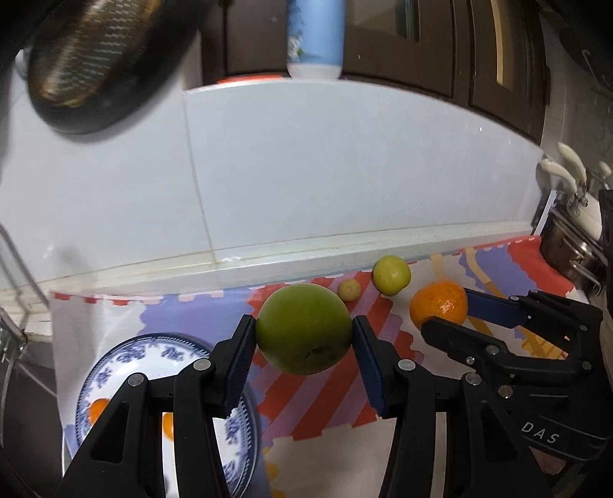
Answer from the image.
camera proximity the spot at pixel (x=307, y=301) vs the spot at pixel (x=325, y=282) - the spot at pixel (x=307, y=301)
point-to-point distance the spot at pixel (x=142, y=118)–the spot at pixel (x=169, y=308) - 0.23 m
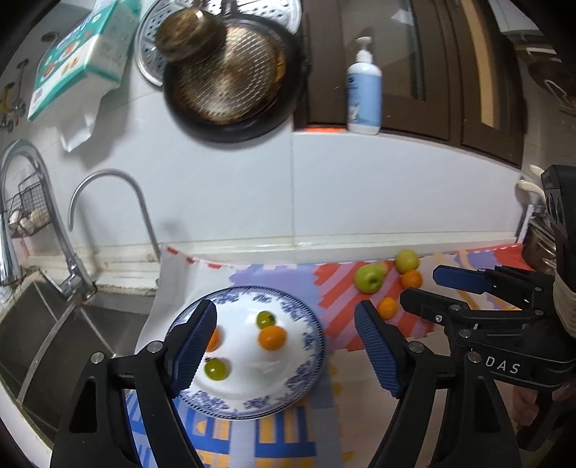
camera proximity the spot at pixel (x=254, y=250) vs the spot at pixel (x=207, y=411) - the spot at pixel (x=207, y=411)
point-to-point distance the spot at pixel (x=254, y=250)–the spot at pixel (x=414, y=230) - 0.33 m
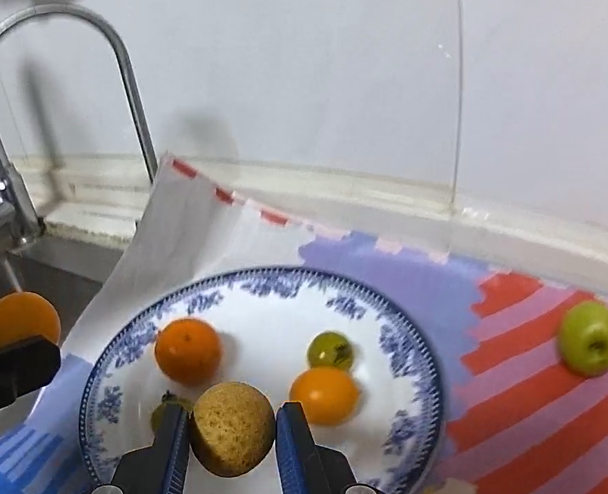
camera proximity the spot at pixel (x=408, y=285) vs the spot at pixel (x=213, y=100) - the spot at pixel (x=408, y=285)
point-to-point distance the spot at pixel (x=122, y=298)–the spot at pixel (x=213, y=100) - 0.20 m
